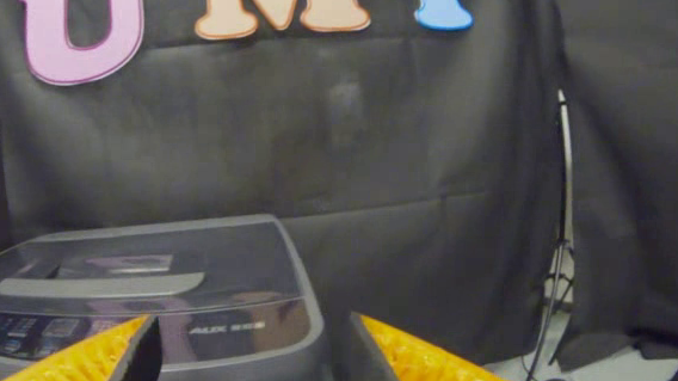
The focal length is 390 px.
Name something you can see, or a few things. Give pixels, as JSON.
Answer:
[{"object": "washing machine", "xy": [161, 368]}]

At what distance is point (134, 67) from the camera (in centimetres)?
51.7

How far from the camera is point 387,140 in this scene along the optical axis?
65.1cm

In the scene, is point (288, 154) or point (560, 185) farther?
point (560, 185)

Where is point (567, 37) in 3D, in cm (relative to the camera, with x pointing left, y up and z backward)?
(-57.7, 39.9, -76.2)

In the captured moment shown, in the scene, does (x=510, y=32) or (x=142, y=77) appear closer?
(x=142, y=77)

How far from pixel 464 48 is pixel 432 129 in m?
0.201

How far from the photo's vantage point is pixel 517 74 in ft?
2.343

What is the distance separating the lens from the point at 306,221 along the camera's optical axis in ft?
2.047

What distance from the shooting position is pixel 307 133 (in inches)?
23.95

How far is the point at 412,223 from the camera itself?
682 millimetres

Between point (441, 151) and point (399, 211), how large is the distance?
0.475 ft

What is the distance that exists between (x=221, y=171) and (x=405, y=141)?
1.022 feet

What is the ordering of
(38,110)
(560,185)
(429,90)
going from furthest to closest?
(560,185), (429,90), (38,110)

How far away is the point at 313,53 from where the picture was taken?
0.597 m

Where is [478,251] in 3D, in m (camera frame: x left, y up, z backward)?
(-0.278, -0.138, -0.734)

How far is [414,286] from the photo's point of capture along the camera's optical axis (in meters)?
0.700

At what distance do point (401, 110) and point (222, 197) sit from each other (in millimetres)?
341
